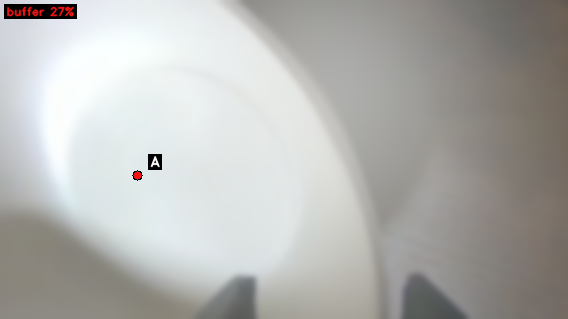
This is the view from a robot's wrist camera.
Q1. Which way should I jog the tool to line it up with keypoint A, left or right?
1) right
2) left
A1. 2

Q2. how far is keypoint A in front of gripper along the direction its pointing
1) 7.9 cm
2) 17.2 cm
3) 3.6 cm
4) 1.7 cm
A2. 1

